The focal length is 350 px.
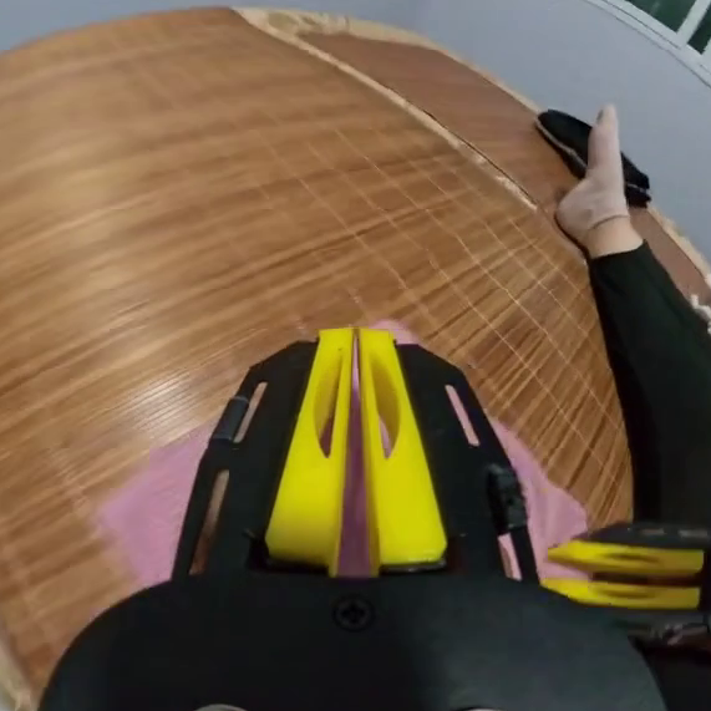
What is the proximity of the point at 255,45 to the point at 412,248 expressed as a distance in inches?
29.57

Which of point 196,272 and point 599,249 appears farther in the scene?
point 599,249

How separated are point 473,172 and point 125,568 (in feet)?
2.263

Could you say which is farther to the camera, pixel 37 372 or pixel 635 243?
pixel 635 243

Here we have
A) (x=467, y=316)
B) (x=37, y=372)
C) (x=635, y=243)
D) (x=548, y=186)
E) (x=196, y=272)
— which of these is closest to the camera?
(x=37, y=372)

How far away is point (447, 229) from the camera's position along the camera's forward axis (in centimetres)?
43.9

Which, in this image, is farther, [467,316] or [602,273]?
[602,273]

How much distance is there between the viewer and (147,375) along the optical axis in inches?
9.73

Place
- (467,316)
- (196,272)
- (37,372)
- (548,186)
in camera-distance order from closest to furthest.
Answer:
(37,372)
(196,272)
(467,316)
(548,186)

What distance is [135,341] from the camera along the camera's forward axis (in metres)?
0.255

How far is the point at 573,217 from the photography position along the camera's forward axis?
0.548m

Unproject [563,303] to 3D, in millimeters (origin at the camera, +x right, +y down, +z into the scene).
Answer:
(292, -71, 441)

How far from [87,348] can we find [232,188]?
24.2cm

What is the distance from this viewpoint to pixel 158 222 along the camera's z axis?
0.318m

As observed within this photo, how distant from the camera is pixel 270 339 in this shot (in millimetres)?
294

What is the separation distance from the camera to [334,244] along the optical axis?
0.370 metres

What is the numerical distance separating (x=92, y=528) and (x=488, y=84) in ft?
5.007

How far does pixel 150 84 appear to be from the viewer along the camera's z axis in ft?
1.481

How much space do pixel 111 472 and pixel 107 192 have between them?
310 millimetres

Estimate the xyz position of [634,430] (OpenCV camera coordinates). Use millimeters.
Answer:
(360, 100, 366)

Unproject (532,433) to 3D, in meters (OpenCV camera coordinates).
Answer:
(0.179, 0.081, 0.327)

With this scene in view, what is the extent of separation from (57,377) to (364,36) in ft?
4.398

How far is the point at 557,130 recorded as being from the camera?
783 millimetres
